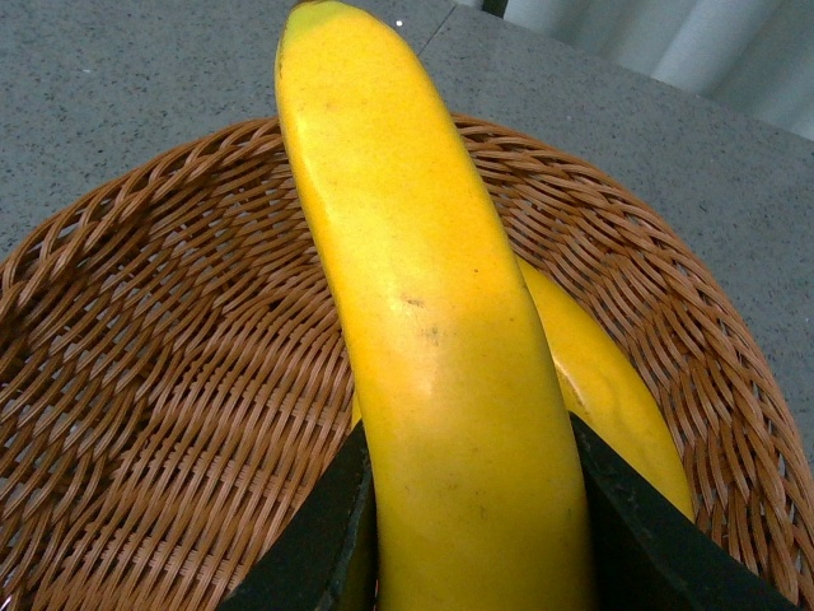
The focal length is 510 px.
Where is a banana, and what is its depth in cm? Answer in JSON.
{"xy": [420, 320], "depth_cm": 7.6}
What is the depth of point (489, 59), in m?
0.349
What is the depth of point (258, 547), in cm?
17.5
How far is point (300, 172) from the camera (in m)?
0.088
